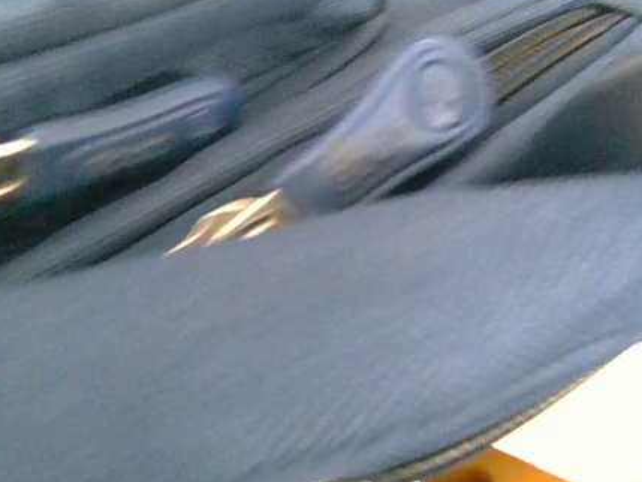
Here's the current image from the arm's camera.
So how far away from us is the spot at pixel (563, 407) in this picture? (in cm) 23.7 cm
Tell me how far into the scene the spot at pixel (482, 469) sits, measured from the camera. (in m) 0.071 m
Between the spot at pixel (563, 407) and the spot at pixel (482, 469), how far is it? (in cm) 18.9 cm
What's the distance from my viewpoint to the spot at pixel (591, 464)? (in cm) 23.1 cm
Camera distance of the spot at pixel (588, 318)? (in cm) 7.3 cm
